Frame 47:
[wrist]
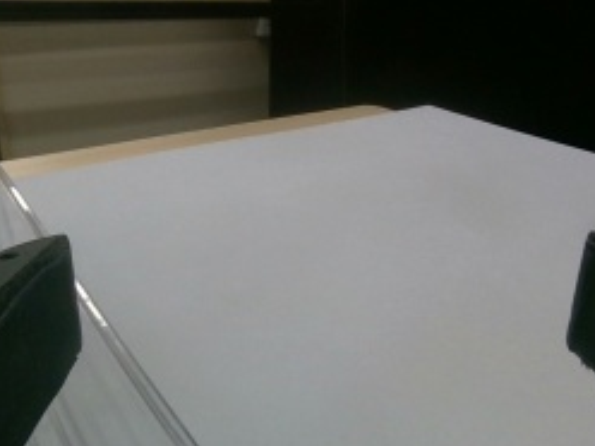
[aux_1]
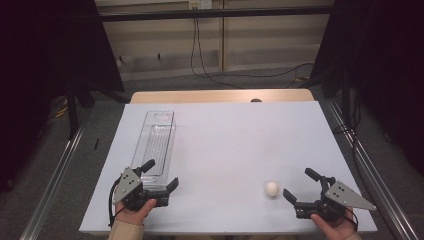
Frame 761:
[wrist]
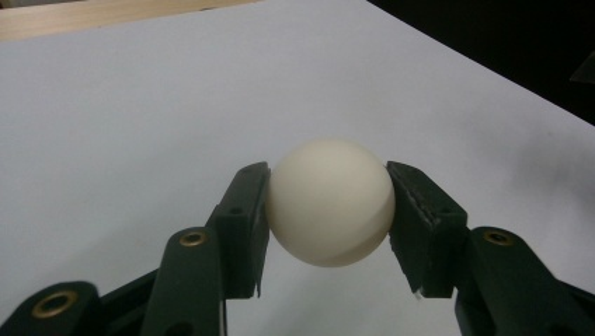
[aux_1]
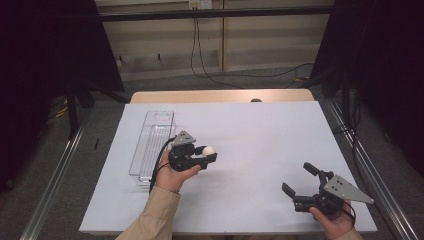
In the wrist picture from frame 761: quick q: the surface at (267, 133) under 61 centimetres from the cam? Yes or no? Yes.
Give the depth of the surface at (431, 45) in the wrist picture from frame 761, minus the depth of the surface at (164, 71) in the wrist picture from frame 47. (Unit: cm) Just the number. -119
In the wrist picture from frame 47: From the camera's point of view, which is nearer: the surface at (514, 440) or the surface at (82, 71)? surface at (514, 440)
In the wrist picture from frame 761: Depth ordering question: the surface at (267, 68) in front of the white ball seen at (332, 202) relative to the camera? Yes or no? No.
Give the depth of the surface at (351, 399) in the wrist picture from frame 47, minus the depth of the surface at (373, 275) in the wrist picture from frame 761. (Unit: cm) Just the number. 3
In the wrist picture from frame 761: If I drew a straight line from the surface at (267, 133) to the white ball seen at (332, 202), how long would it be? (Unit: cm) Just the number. 19
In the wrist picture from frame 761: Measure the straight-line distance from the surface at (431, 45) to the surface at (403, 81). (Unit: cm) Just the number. 14
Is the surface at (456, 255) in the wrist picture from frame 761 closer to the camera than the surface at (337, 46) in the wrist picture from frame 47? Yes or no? Yes.
